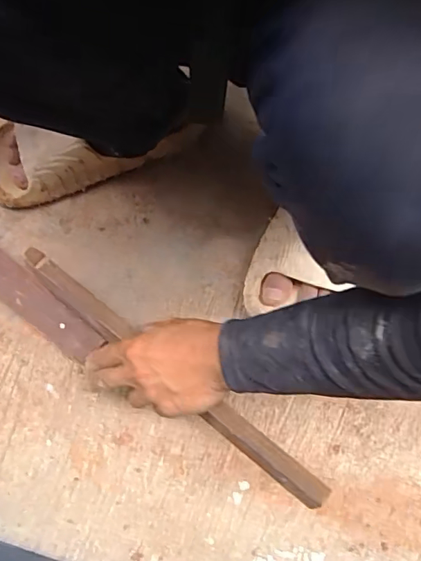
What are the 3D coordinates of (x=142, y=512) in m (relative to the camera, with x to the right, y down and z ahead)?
(-0.077, 0.261, 0.511)

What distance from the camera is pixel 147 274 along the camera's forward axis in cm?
61.0

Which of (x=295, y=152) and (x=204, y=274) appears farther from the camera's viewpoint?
(x=204, y=274)

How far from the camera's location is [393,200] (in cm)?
21.3

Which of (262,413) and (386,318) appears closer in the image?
(386,318)

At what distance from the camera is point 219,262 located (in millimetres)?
616

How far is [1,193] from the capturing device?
601mm

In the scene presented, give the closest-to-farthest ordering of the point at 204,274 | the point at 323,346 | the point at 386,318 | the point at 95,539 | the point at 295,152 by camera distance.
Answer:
the point at 295,152 → the point at 386,318 → the point at 323,346 → the point at 95,539 → the point at 204,274

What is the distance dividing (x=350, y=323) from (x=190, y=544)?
0.335 metres

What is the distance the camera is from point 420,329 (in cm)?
28.3

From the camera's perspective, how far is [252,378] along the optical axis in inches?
15.10

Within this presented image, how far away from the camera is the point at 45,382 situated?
21.75 inches

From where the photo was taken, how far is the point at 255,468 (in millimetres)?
535

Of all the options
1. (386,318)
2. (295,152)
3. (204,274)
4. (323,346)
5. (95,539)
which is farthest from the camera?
(204,274)

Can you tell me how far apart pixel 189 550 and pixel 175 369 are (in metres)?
0.231

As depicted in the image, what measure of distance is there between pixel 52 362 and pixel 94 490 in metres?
0.157

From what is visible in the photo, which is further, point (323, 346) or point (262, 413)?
point (262, 413)

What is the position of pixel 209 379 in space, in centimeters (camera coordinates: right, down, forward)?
(-0.3, 8.8, 41.7)

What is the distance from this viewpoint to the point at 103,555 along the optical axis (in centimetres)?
49.2

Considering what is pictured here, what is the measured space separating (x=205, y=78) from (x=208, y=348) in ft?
0.727

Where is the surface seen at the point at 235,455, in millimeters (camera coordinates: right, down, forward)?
(26, 202, 538)

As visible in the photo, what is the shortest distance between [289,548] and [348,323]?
0.321 metres

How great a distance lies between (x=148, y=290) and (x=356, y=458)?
314 millimetres
